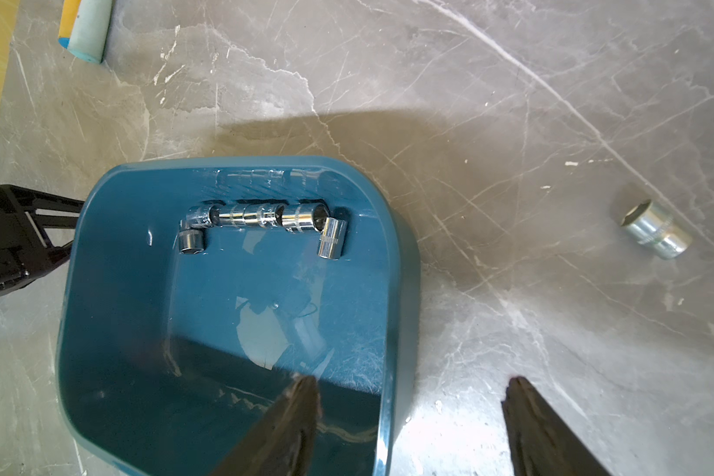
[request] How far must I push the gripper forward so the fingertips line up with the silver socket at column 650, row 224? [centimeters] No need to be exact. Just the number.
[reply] 6
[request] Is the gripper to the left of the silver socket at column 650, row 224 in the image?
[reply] Yes
